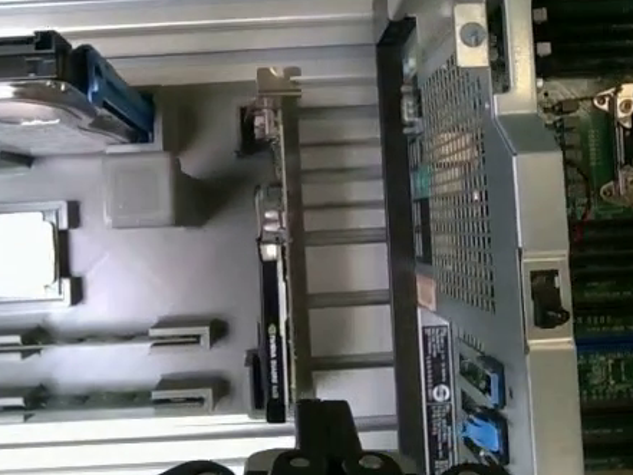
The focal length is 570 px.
Figure out the depth difference between point x=339, y=132 and the closer point x=39, y=46
Tell me briefly. Close to 16.4 centimetres.
how far away is point x=418, y=307 from the camera in this shot
Answer in a sentence. I'd estimate 35.1 centimetres.
Which one is more in the foreground, point x=280, y=92 or point x=227, y=17? Answer in a sentence. It looks like point x=280, y=92 is nearer.
